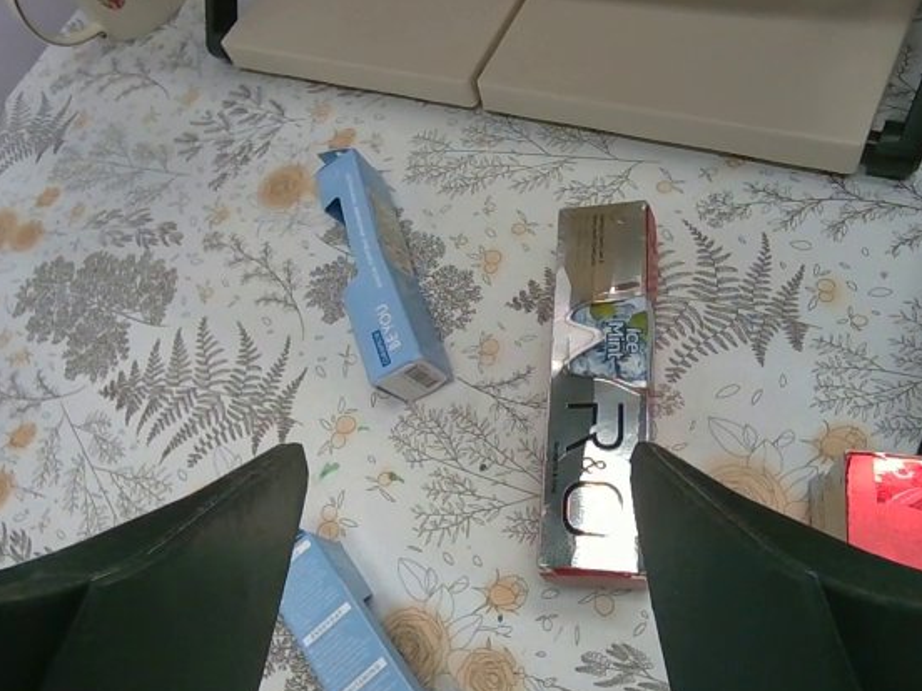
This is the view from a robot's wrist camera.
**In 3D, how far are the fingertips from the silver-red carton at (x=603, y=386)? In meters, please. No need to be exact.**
About 0.17 m.

